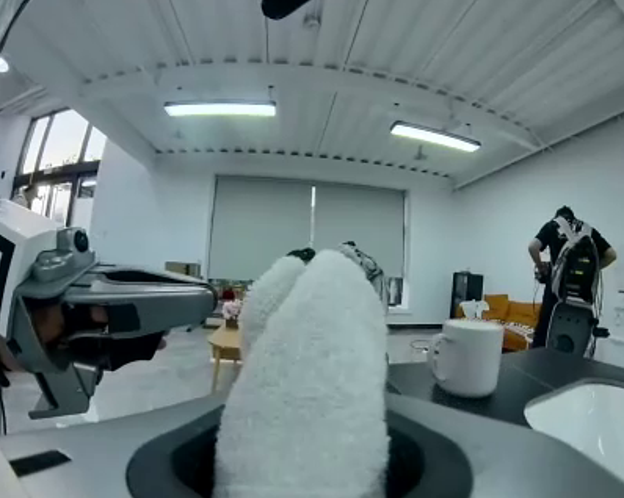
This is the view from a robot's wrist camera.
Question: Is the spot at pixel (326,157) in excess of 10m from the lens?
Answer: Nope

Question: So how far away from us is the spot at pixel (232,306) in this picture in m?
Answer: 1.82

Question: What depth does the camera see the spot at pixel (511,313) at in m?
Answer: 2.77

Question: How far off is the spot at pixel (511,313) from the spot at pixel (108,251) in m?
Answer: 6.79

